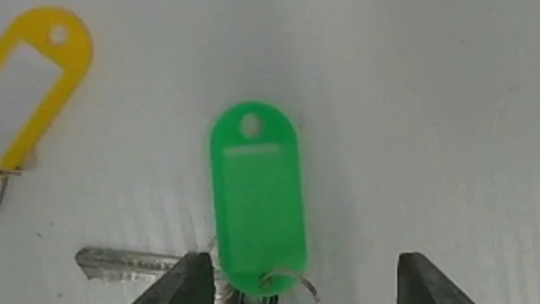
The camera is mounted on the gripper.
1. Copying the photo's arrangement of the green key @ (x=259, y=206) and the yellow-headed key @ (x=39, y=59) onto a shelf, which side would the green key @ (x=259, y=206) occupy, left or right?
right
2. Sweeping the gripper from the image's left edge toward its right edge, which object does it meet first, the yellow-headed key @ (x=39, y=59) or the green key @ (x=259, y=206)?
the yellow-headed key
